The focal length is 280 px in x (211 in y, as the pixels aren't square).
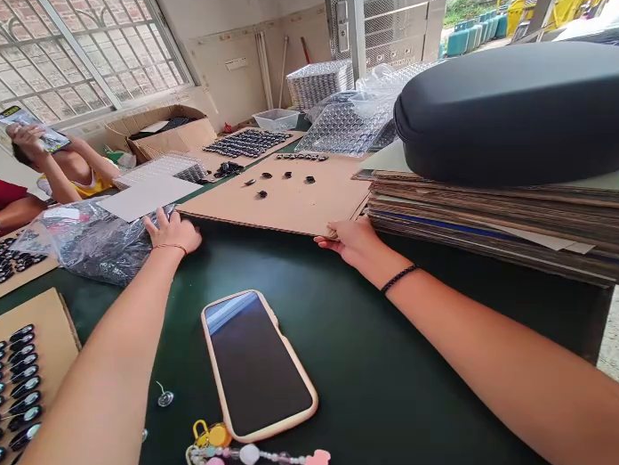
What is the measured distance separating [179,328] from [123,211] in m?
0.32

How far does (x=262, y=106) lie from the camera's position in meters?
2.60

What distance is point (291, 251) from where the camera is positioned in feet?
1.45

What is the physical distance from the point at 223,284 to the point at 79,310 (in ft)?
0.74

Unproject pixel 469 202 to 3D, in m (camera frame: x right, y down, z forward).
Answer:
(0.172, -0.045, 0.339)

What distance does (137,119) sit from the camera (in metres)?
1.64

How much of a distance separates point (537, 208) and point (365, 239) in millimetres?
157

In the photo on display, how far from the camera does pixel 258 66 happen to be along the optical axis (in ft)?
7.65

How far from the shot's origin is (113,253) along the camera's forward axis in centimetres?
39.2

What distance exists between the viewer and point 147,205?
49.0cm

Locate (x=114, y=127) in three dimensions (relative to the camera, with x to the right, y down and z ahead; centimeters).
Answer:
(-130.8, -93.6, 161.3)

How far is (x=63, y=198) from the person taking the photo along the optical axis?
0.61 m

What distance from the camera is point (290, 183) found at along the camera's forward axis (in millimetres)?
560

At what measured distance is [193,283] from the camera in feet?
1.33

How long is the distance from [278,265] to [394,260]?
0.17 metres

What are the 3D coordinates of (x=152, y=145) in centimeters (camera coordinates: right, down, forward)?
(-92.8, -69.0, 147.5)
